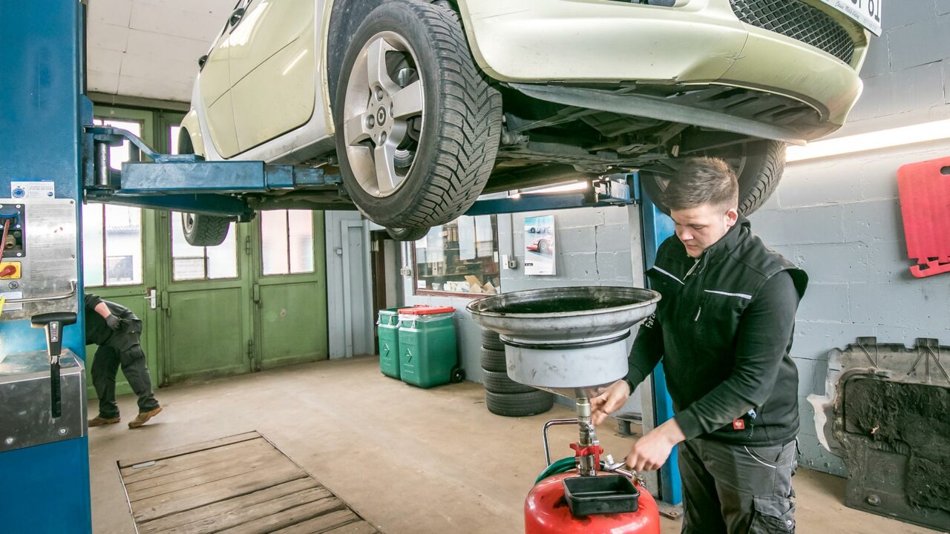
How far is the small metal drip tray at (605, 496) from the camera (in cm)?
131.9
